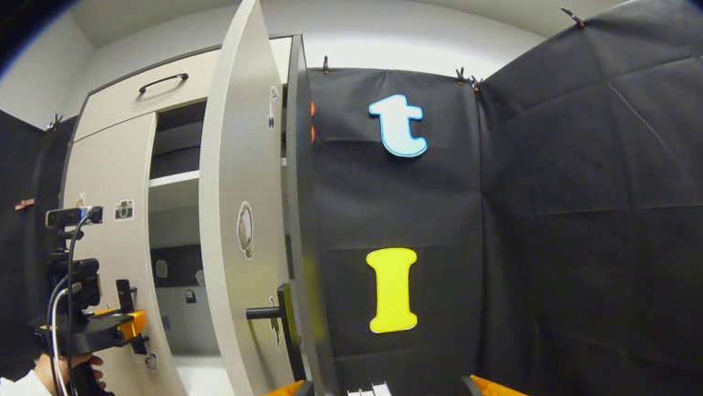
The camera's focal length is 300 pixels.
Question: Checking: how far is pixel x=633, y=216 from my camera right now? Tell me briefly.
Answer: Somewhere near 8.2 inches.

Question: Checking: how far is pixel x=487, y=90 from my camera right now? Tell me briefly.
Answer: Somewhere near 20.6 inches.

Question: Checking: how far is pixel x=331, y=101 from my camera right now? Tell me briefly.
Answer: Somewhere near 20.2 inches.

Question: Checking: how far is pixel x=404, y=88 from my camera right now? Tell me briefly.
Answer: Somewhere near 21.6 inches.

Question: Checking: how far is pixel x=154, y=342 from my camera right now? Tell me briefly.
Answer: Somewhere near 6.9 inches.

